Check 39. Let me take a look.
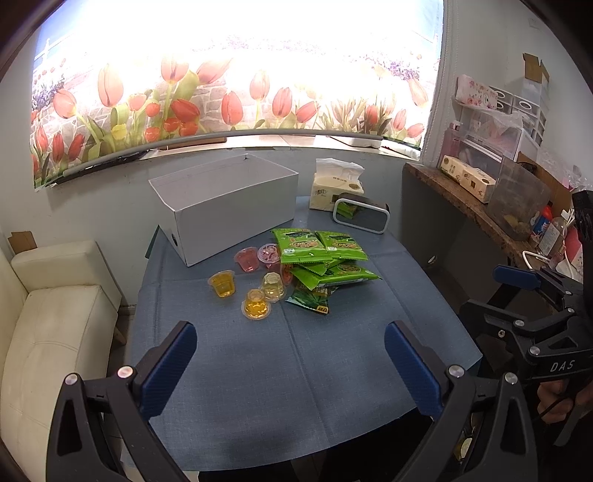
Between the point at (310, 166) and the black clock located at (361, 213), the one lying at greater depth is the point at (310, 166).
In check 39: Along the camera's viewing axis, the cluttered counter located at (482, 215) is 50 cm out.
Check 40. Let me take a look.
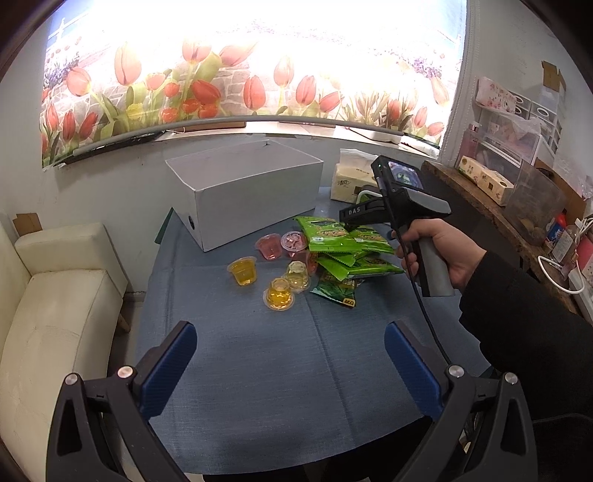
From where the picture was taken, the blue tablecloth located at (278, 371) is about 25 cm away.
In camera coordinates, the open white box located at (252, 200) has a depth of 39 cm.
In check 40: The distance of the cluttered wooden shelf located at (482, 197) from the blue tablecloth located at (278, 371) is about 80 cm.
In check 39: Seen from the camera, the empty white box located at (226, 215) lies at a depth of 41 cm.
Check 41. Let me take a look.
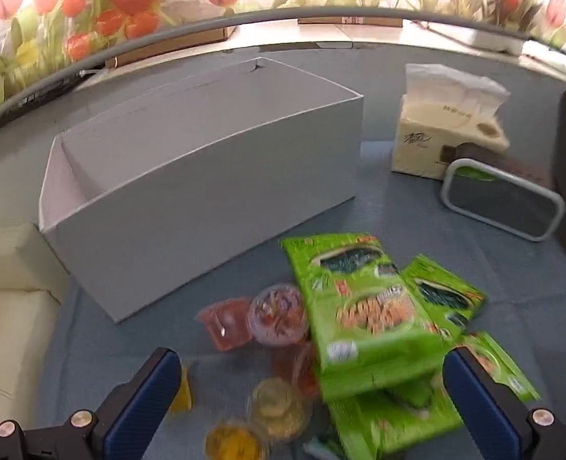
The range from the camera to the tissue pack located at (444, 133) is 32 cm.
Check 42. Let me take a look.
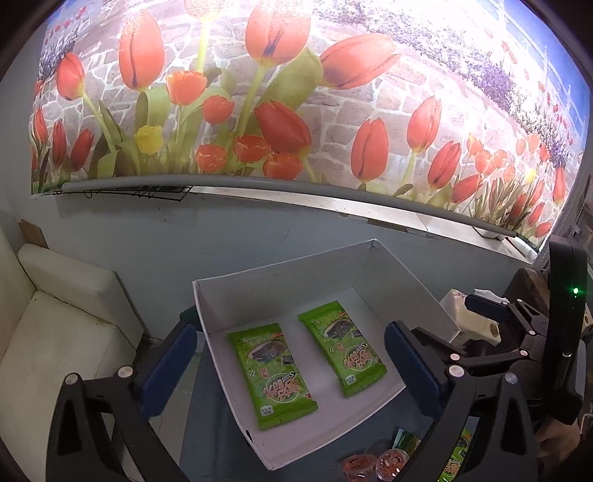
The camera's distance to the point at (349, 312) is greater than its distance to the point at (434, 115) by 14 cm.
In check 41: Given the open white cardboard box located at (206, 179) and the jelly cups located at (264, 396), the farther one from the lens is the open white cardboard box.
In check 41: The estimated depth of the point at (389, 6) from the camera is 38 cm.
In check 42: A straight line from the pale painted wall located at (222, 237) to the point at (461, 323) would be 47 cm long.
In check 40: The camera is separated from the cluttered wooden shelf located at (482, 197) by 56 cm.
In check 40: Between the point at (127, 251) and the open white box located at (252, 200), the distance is 70 cm.
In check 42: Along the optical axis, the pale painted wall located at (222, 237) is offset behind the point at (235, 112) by 18 cm.
